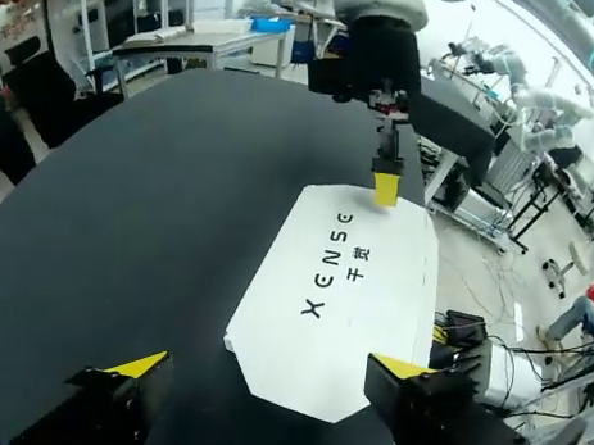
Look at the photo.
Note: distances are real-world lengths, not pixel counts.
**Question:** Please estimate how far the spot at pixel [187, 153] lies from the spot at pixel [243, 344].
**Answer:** 32.5 centimetres

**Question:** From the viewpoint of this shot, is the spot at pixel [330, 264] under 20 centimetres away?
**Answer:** nope

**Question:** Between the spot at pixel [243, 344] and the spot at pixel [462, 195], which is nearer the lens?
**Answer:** the spot at pixel [243, 344]

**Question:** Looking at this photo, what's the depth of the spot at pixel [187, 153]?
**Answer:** 40.3 centimetres

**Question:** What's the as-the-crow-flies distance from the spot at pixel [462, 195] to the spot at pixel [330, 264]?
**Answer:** 156.3 centimetres

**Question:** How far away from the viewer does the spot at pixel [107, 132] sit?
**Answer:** 43.3 centimetres

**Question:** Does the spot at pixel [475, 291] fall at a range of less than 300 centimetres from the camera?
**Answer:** yep

